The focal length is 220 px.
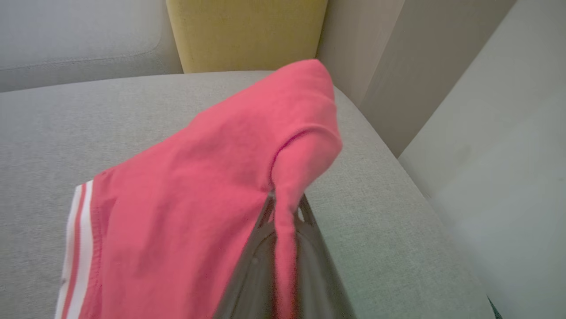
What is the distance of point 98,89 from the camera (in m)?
0.301

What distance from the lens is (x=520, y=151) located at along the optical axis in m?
0.389

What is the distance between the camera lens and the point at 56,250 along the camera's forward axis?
167mm

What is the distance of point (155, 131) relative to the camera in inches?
10.11

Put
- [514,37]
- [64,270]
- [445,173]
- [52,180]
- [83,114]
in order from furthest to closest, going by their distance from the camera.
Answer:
[445,173] > [514,37] > [83,114] > [52,180] > [64,270]

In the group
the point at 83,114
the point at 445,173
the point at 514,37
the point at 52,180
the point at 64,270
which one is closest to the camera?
the point at 64,270

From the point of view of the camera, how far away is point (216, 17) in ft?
1.249

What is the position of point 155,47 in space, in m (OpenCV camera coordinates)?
(-0.289, -0.293, 0.483)

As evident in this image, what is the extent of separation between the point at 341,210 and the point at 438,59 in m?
0.389

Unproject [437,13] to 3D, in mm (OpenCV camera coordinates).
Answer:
(240, -256, 325)

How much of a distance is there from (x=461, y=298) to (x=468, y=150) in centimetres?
43.6

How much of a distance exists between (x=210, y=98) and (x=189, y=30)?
18.7 cm

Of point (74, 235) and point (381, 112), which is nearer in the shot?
point (74, 235)

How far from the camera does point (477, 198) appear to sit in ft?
1.599

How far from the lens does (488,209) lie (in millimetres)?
469

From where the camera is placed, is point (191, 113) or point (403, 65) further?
point (403, 65)

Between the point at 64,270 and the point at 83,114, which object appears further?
the point at 83,114

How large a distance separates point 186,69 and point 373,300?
1.737ft

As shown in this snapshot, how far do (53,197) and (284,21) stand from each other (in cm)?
44.7

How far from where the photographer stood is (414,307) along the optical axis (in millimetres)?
173

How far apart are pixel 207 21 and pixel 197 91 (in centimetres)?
16.1

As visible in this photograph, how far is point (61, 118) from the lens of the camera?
251 millimetres

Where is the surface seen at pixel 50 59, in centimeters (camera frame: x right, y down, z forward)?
(-45.4, -22.9, 39.5)
